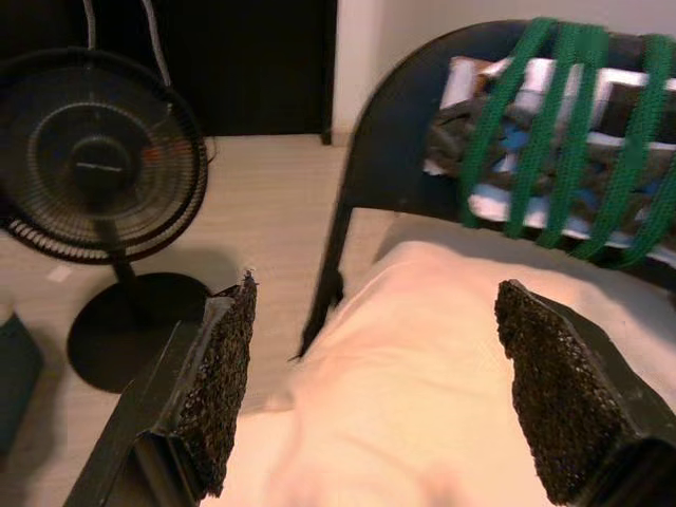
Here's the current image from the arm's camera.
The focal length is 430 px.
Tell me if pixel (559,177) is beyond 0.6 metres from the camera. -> no
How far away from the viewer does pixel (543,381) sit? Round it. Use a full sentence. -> Along the camera's viewing axis, pixel (543,381) is 0.09 metres out.
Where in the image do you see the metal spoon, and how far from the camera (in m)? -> No metal spoon in view, so I can't say.
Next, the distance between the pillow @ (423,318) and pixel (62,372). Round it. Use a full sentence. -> The straight-line distance between the pillow @ (423,318) and pixel (62,372) is 0.89 metres.
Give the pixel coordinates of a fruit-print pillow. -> I can't spot any fruit-print pillow.
